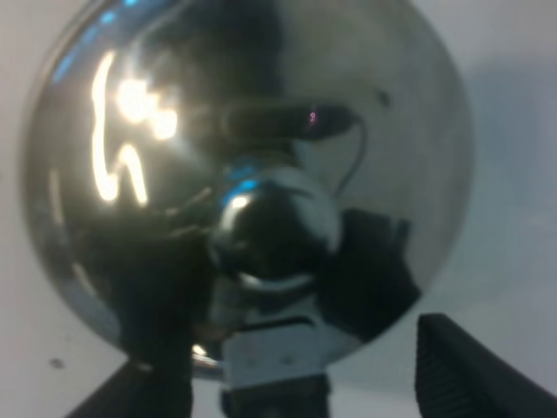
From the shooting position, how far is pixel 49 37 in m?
0.159

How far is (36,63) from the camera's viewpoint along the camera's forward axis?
16.0cm

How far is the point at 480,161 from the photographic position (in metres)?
0.199

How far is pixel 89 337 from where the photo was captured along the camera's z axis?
0.186 meters

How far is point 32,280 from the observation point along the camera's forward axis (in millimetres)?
178
